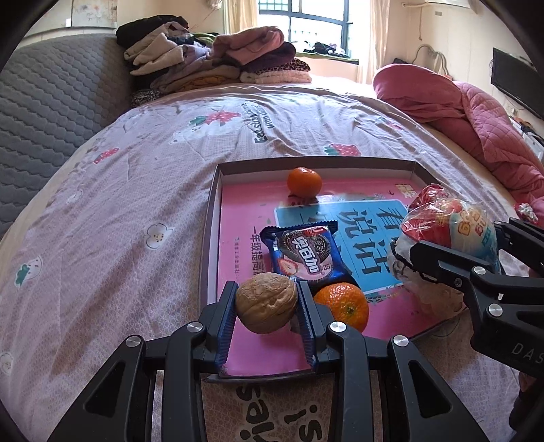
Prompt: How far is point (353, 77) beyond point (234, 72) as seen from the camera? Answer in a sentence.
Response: My estimate is 121.4 centimetres.

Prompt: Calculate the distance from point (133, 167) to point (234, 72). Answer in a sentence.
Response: I'd say 91.2 centimetres.

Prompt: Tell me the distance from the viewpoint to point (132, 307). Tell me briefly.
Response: Maybe 14.0 centimetres.

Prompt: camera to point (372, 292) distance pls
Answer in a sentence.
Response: Its depth is about 15.1 centimetres.

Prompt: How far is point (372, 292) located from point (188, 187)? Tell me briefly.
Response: Around 22.8 centimetres.

